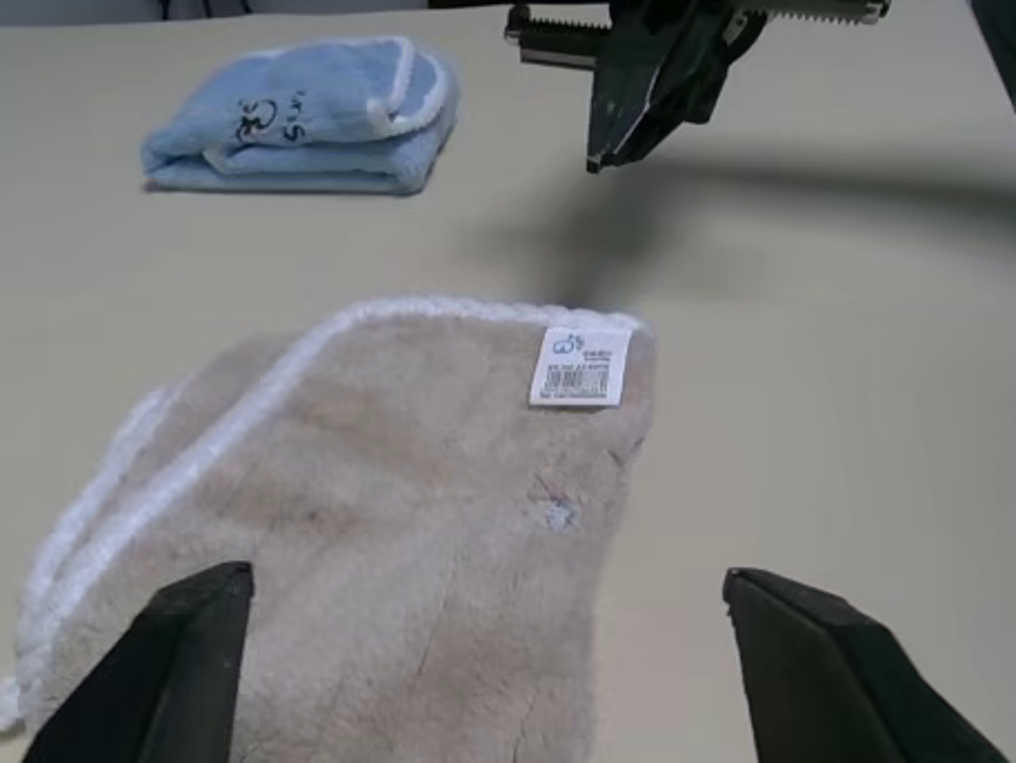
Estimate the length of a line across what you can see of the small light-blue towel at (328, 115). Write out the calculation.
Real size ~ 16.0 cm
Opposite edges: (176, 115), (454, 115)
Size in the image = 454 - 176 = 278 px
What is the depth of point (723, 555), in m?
0.26
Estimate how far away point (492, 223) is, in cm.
43.6
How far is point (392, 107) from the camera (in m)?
0.46
